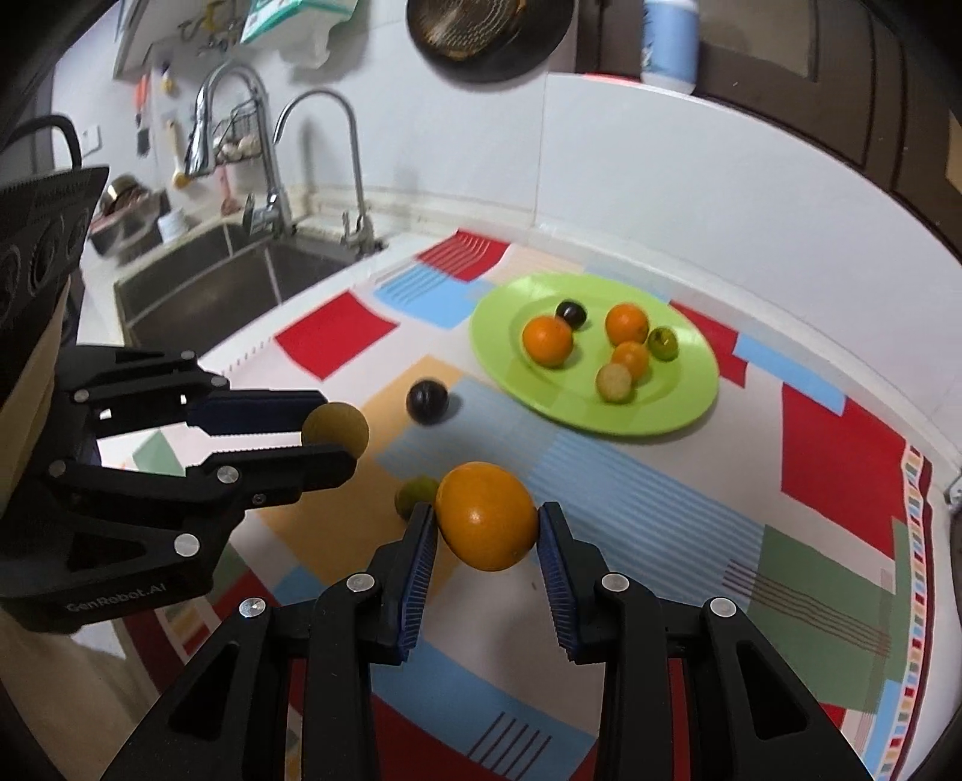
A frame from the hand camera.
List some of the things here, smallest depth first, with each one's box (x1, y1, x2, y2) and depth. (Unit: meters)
green round fruit: [394, 475, 439, 521]; 0.190 m
dark purple fruit: [406, 379, 449, 425]; 0.237 m
green plate: [470, 273, 718, 436]; 0.261 m
green round fruit: [647, 326, 679, 362]; 0.286 m
dark purple fruit: [555, 300, 587, 330]; 0.311 m
chrome faucet: [273, 88, 381, 256]; 0.461 m
stainless steel sink: [115, 225, 356, 355]; 0.507 m

